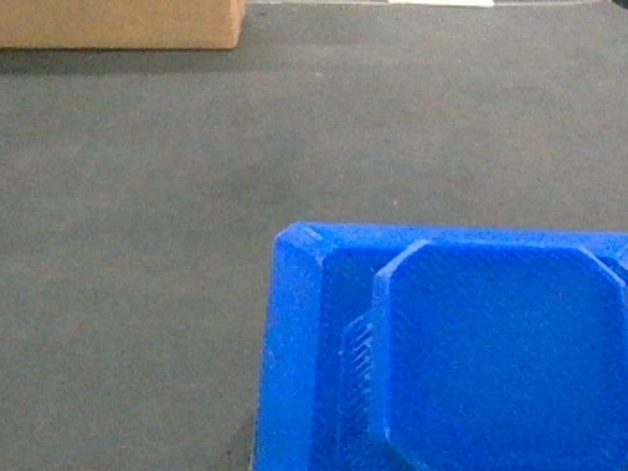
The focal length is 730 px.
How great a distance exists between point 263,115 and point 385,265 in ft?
2.698

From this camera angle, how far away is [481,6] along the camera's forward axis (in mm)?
1457

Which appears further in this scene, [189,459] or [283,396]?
[189,459]

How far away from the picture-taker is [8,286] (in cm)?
55.2

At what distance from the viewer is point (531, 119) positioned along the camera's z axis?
86.8cm

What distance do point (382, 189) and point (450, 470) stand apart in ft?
2.100

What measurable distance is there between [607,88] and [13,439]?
863 millimetres

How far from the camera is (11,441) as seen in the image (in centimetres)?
40.8

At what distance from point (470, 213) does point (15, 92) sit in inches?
24.34

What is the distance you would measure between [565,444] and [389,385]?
1.6 cm

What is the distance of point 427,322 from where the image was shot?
6.6 cm

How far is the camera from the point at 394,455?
0.197 ft

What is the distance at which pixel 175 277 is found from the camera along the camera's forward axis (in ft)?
1.834

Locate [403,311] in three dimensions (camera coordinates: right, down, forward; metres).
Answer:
(0.008, 0.007, 0.066)

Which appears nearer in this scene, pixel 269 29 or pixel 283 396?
pixel 283 396

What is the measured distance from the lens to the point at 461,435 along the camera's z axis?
2.39 inches

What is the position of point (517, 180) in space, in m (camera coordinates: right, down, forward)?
(0.202, -0.054, 0.710)

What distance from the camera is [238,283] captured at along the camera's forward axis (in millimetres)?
549

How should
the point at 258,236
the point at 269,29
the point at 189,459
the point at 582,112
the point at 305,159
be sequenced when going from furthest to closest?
the point at 269,29
the point at 582,112
the point at 305,159
the point at 258,236
the point at 189,459

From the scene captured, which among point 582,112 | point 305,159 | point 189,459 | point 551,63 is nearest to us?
point 189,459

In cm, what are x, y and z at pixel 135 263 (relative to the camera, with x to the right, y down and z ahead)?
(-13.5, 2.2, 57.8)

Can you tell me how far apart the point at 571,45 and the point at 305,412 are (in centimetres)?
123.5

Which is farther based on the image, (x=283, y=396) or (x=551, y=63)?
(x=551, y=63)
